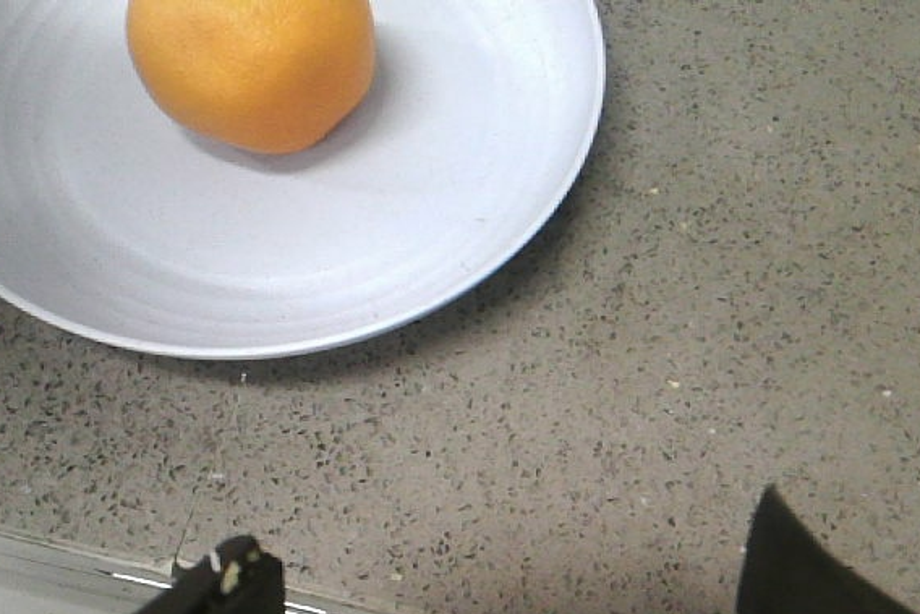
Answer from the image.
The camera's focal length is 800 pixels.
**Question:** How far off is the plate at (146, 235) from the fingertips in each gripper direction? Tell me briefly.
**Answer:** You'd move 11.8cm left, 1.9cm up and 16.4cm forward.

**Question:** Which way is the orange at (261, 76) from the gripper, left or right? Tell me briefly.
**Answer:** left

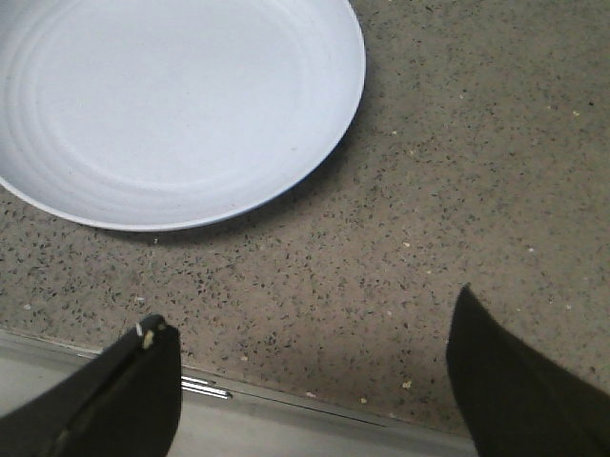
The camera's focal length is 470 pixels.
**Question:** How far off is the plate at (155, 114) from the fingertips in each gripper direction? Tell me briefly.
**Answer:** You'd move 9.2cm left, 3.0cm up and 18.7cm forward.

